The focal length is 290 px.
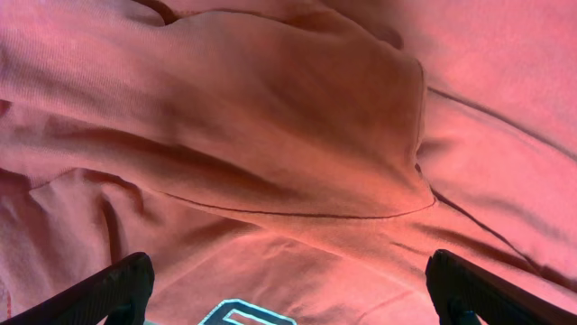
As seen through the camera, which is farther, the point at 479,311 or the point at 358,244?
the point at 358,244

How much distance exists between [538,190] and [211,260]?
212 mm

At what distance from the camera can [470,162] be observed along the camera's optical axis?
0.591ft

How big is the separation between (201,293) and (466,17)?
0.226 meters

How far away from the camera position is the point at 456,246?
0.605ft

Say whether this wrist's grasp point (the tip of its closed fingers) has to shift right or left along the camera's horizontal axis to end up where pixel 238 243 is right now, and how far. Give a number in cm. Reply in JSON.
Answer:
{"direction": "left", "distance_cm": 2.9}

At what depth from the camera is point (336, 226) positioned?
0.563 ft

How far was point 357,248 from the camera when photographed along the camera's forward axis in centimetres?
17.4

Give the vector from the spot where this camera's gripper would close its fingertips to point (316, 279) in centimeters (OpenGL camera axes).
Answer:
(1.7, -3.6, -8.0)

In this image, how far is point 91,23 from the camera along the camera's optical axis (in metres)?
0.144

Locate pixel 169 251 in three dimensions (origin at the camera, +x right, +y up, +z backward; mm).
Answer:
(-69, -50, -166)

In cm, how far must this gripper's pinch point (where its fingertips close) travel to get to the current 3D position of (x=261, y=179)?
7.7

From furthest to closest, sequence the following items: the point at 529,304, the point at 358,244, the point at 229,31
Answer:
1. the point at 358,244
2. the point at 229,31
3. the point at 529,304

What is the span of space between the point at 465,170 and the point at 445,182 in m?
0.015

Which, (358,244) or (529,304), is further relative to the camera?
(358,244)

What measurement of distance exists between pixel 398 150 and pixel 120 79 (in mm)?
157

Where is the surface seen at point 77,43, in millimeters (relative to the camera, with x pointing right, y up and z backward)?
(-107, 60, -145)

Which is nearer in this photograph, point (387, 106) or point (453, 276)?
point (453, 276)

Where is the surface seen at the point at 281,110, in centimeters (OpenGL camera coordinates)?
(-0.5, 2.9, -16.2)

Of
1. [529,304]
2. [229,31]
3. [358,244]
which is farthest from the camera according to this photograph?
[358,244]

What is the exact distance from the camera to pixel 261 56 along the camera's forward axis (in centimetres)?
15.7

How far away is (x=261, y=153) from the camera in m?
0.165

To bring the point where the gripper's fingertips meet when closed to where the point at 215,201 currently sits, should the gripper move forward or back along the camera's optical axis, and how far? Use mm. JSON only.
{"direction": "forward", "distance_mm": 66}

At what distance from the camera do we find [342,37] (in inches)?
6.34

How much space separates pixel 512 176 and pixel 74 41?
0.262 metres

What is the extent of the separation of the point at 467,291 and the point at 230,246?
0.126 metres

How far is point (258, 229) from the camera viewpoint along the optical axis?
16.8 centimetres
